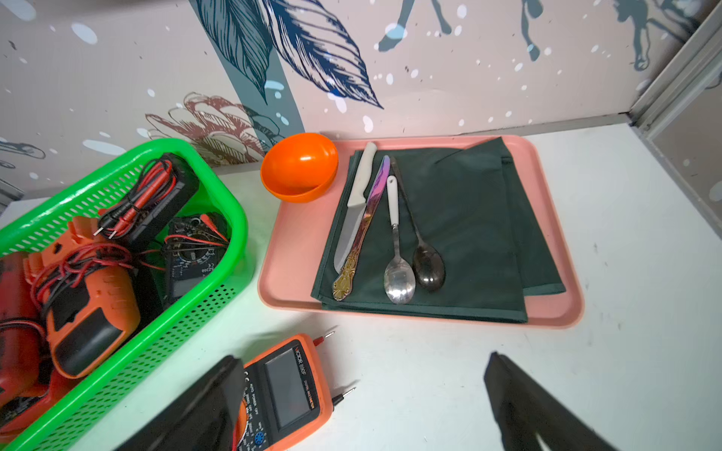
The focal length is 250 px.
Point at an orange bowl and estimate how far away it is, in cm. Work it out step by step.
Pixel: (299, 166)
Edges: (261, 167), (337, 167)
Size in pixels = 337 - 261 = 76 px
Physical size ~ 11.2 cm
Depth = focal length * physical size / size in pixels = 250 * 11.2 / 76 = 36.8 cm
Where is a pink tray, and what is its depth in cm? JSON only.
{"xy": [302, 227], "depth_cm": 37.1}
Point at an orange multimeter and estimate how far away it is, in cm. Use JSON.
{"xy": [287, 406], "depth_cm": 23.5}
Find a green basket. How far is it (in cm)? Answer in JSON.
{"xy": [61, 437], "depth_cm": 23.7}
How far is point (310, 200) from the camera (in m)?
0.35
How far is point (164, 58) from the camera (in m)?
0.36
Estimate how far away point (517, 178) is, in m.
0.36
